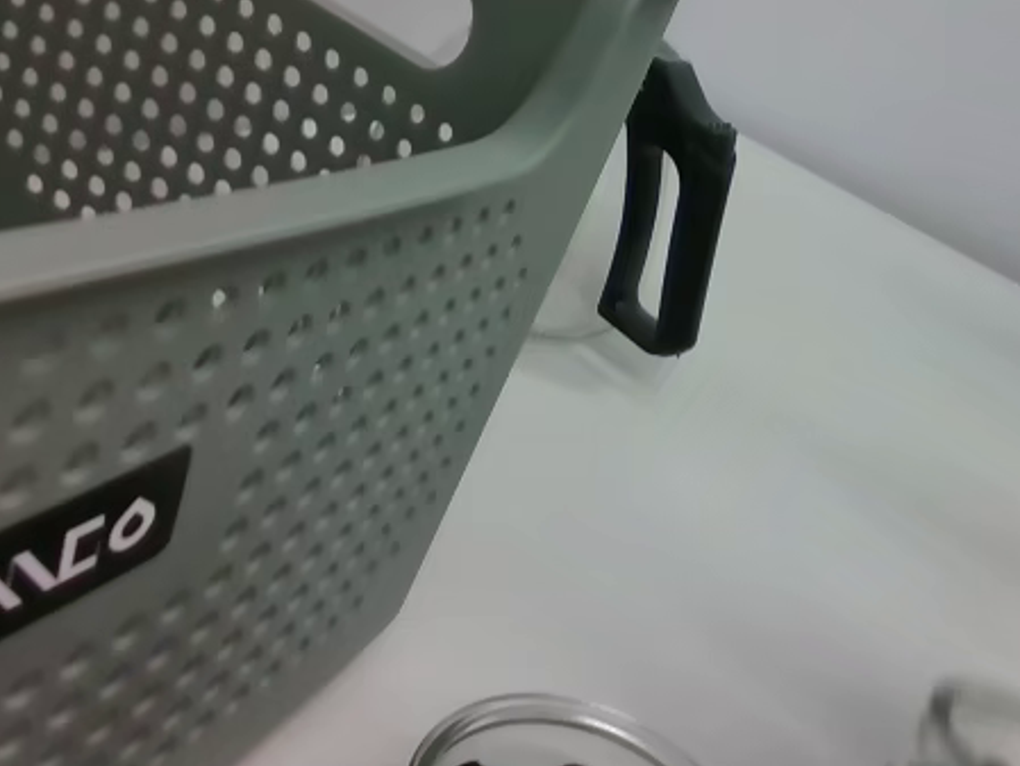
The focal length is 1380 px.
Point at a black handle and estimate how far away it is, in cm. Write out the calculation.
Pixel: (671, 119)
Endpoints: (650, 352), (692, 66)
Size in the image = √((692 - 650)² + (352 - 66)²) = 289 px
Actual size ≈ 10.7 cm
Distance from the camera = focal length · actual size / size in the image = 1380 · 10.7 / 289 = 51.1 cm
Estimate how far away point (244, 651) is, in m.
0.262
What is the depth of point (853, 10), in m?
0.883
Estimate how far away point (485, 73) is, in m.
0.344
